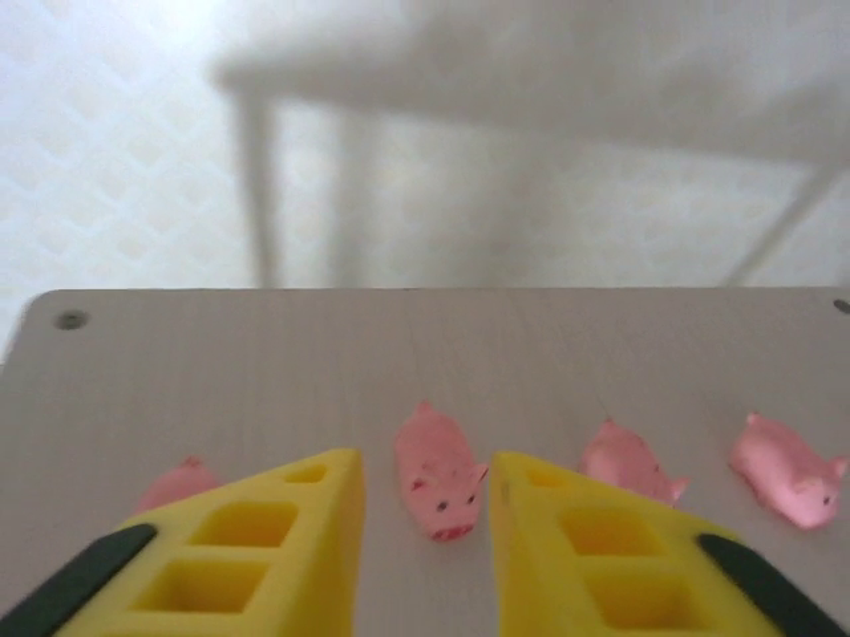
Estimate the small pink plastic pig toy at pixel (441,477)'s real width, not how big it looks in the image. About 3.0 cm
What's the camera depth reading for the small pink plastic pig toy at pixel (441,477)? About 18.5 cm
Please, the length of the small pink plastic pig toy at pixel (441,477)? About 4.5 cm
